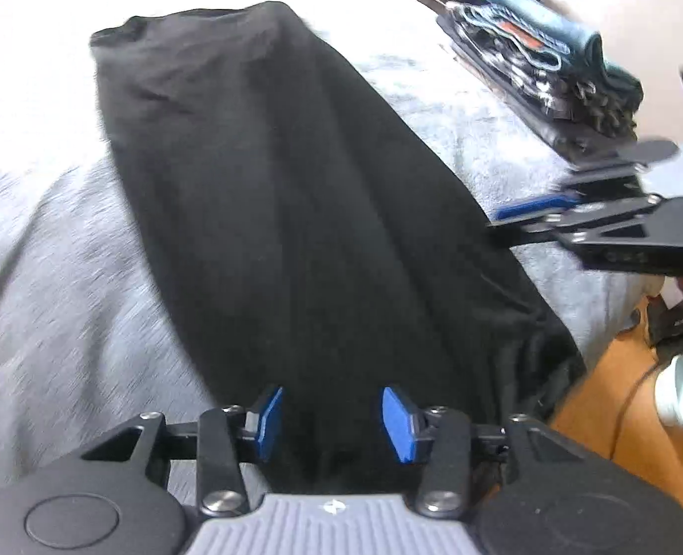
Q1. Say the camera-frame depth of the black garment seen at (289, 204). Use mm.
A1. The camera is 229 mm from the black garment seen at (289, 204).

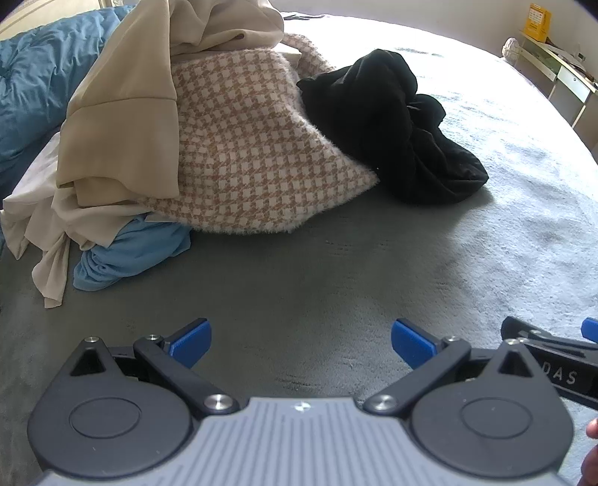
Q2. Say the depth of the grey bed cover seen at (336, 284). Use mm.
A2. The camera is 284 mm from the grey bed cover seen at (336, 284).

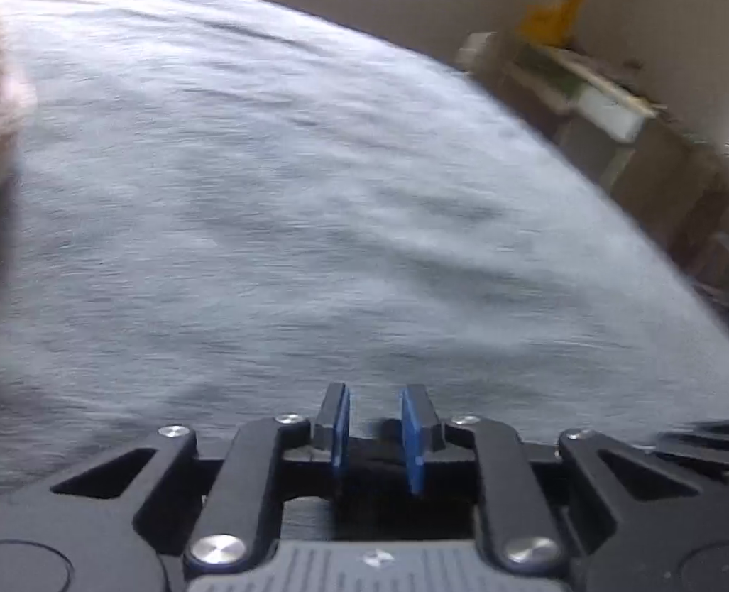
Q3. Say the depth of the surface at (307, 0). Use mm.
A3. The camera is 1576 mm from the surface at (307, 0).

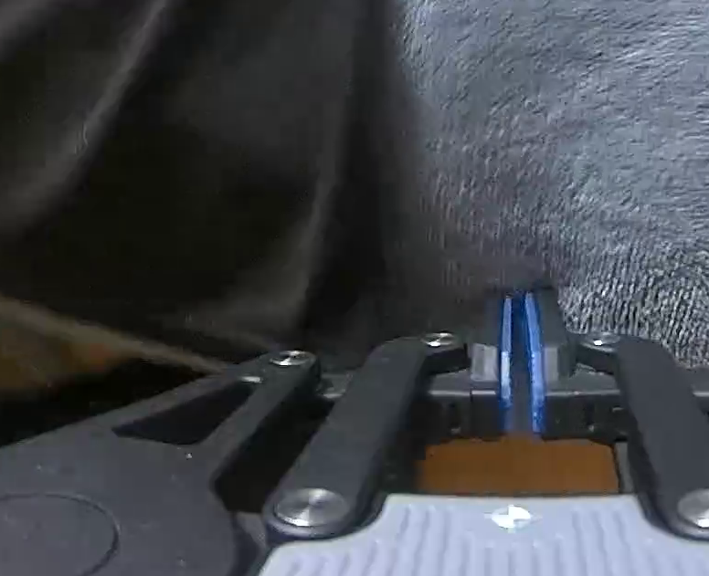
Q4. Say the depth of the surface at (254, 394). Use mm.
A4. The camera is 92 mm from the surface at (254, 394).

